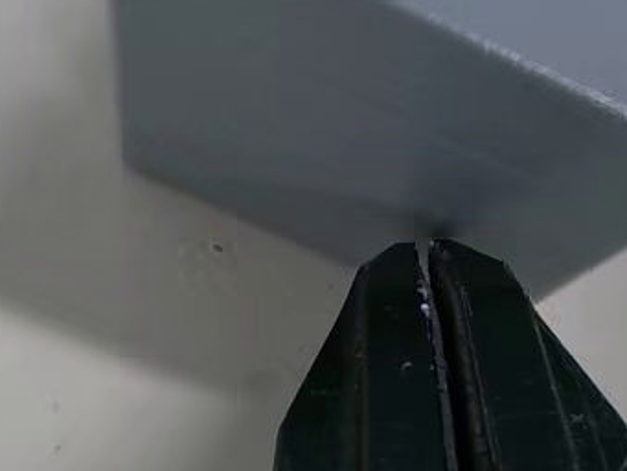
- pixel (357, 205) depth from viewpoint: 9.9 centimetres
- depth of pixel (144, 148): 10.7 centimetres
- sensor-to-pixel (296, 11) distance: 7.3 centimetres
